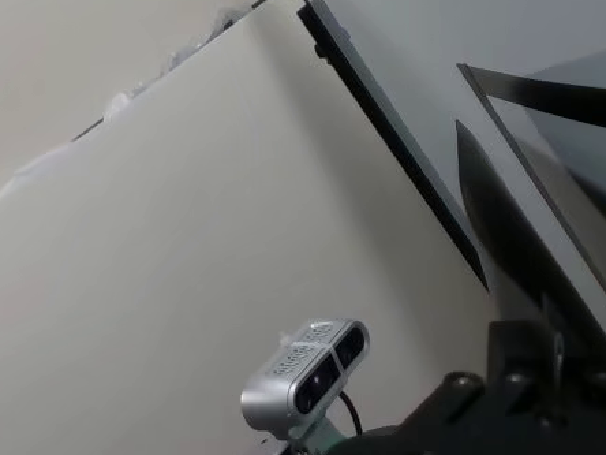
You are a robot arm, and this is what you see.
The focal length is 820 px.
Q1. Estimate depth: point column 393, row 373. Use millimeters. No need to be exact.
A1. 1059

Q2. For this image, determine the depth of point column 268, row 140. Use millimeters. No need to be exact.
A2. 1023

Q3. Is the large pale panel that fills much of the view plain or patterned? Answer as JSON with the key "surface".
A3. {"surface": "plain"}

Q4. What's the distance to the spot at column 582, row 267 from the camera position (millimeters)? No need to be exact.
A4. 415

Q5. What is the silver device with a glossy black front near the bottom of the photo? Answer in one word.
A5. Camera

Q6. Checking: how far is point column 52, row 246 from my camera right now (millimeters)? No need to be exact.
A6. 1056

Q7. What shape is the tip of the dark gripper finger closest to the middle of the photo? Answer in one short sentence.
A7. It tapers to a sharp point.

